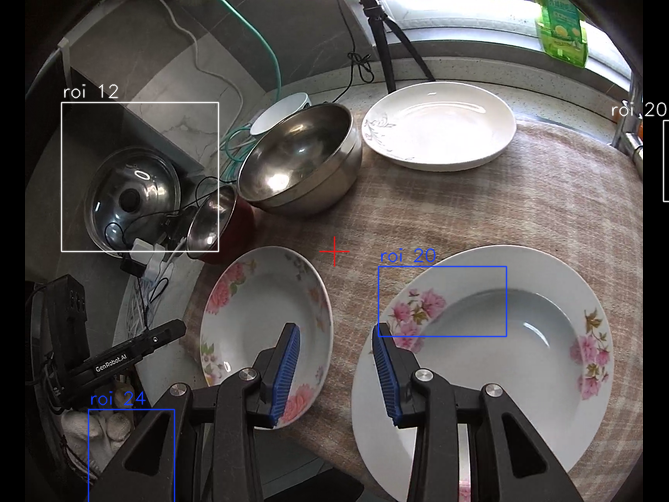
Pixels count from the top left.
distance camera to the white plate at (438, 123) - 23.6 centimetres
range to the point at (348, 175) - 21.1 centimetres
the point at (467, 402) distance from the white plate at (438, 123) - 29.5 centimetres
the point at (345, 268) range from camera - 22.5 centimetres
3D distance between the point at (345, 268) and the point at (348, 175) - 8.8 centimetres
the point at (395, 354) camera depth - 9.0 centimetres
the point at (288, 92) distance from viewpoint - 50.3 centimetres
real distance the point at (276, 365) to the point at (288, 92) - 66.6 centimetres
